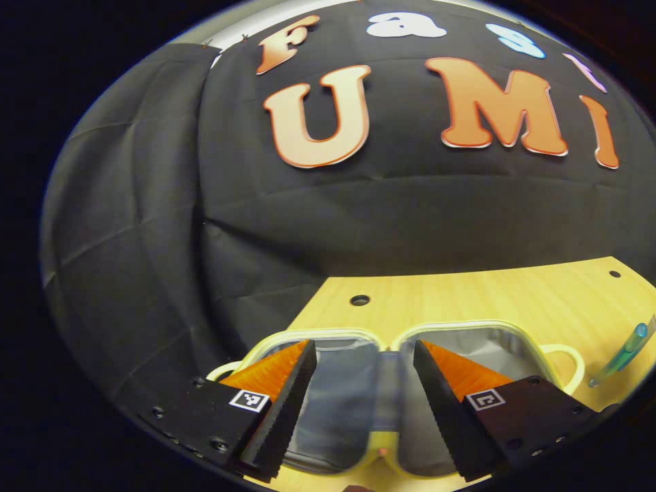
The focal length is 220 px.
Query: Is the spot at (377, 156) nearer to the camera than the spot at (432, 341), or the other way round?
Result: Pretty sure it's the spot at (432, 341).
Query: Is the spot at (235, 293) nearer to the camera than the spot at (433, 156), or the other way round?
Result: Pretty sure it's the spot at (433, 156).
Query: Does the gap between the lens and the spot at (398, 142) exceed 30 cm? Reply YES or NO.
Result: YES
Query: How much distance lies between the spot at (398, 142) and the spot at (235, 293), point to point in centimetres?
Result: approx 79.4 cm
Query: Determine the distance from the spot at (377, 156) to the spot at (433, 156). (in centimetres)
Result: Estimated: 14.0 cm.
Query: Checking: how far is the spot at (346, 145) from my camera right now in centimetres?
Result: It's 50.0 cm away.
